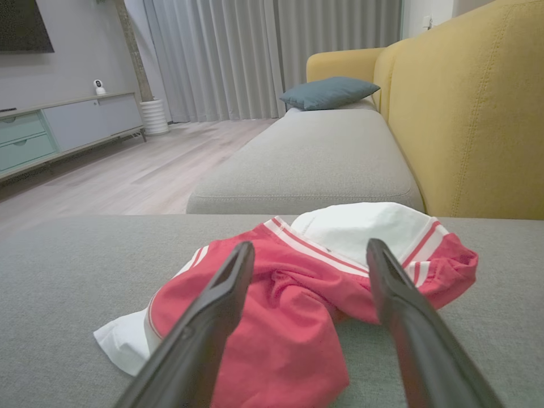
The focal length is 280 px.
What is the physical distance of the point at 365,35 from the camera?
10.467 feet

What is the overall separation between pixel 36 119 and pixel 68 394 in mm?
2523

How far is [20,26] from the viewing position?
227.9 centimetres

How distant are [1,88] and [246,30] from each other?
7.956 ft

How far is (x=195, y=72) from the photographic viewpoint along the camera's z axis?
12.754ft

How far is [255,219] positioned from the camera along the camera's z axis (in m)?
0.458

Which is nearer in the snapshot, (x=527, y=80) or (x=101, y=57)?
(x=527, y=80)

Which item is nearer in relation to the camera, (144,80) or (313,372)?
(313,372)

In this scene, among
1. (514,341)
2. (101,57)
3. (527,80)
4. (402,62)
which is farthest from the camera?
(101,57)

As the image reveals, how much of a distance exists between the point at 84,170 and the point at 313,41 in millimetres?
2738

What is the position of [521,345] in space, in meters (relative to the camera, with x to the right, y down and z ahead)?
(0.191, 0.109, 0.180)

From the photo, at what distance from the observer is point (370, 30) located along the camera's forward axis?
3.156 meters

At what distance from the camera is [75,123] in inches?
94.85

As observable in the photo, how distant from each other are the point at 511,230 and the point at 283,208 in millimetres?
408

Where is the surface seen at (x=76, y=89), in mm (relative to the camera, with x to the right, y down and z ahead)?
(-1776, -1036, 2795)

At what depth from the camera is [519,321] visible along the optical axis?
0.651 feet

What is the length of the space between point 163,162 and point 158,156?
26.9cm

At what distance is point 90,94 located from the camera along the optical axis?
9.664 ft

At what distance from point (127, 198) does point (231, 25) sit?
110.55 inches

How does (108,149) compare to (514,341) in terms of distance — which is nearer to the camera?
(514,341)

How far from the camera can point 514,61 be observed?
0.368m

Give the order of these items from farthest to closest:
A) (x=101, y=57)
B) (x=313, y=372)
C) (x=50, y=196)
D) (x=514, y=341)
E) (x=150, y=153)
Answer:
(x=101, y=57) → (x=150, y=153) → (x=50, y=196) → (x=514, y=341) → (x=313, y=372)

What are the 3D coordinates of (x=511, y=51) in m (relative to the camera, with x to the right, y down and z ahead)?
(0.342, -0.221, 0.368)
